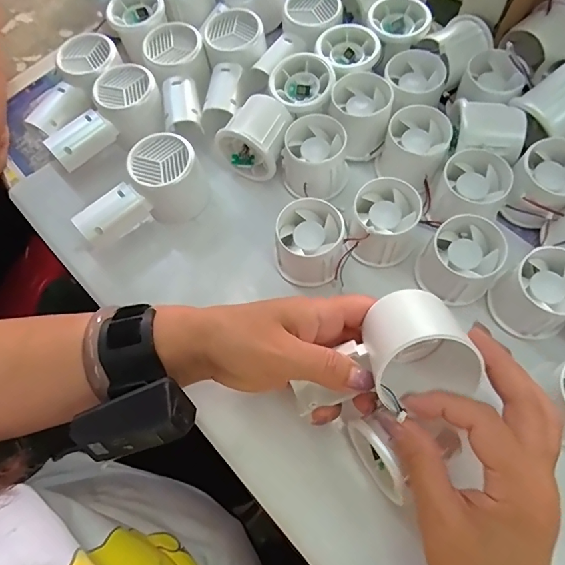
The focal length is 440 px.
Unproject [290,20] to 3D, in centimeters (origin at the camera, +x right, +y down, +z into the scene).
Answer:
(0.8, -24.7, 41.2)

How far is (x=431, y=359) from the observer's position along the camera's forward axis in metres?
0.290

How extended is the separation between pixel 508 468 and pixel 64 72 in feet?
1.501

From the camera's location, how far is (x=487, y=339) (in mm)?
254

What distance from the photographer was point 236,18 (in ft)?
1.360

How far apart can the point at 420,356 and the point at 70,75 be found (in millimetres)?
388

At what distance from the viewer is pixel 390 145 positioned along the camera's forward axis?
36.7 centimetres

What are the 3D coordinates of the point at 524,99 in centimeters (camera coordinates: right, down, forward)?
(19.7, -14.9, 35.6)

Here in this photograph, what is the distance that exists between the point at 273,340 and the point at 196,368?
63mm

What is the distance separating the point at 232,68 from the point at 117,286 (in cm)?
22.3

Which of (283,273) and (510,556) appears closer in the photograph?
(510,556)

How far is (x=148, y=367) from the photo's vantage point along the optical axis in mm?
273

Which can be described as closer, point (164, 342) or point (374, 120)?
point (164, 342)

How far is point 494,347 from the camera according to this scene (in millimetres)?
252

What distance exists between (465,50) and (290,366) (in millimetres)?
322

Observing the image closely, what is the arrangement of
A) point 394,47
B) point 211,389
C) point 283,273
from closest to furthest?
1. point 211,389
2. point 283,273
3. point 394,47

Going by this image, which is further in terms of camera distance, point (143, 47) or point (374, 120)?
point (143, 47)

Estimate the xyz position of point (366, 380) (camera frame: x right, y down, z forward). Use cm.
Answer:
(4.9, 5.7, 25.5)

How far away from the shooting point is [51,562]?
207mm

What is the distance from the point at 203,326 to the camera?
26.0 cm

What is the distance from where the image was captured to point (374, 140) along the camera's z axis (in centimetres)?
37.7

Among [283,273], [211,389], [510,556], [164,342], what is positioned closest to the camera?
[510,556]

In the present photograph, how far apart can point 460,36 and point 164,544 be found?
0.483 metres
